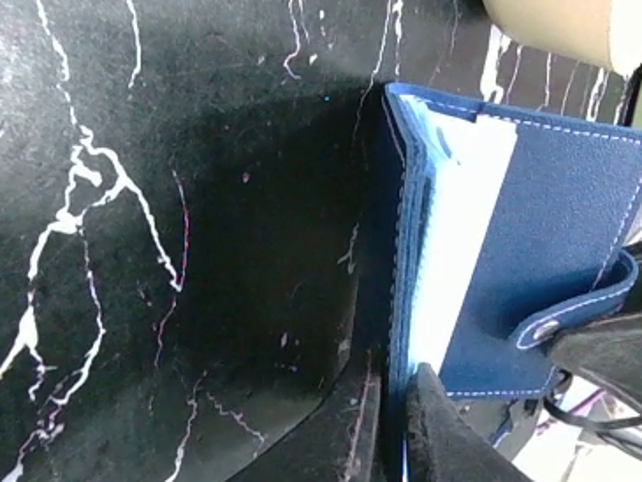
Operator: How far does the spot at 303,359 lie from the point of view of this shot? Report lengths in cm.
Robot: Roughly 19.4 centimeters.
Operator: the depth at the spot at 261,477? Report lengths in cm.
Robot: Roughly 8.3 centimeters.
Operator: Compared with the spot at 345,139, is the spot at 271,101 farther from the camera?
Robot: No.
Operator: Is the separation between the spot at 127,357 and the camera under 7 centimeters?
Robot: No.
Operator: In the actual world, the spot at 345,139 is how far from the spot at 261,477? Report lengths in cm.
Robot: Roughly 10.4 centimeters.
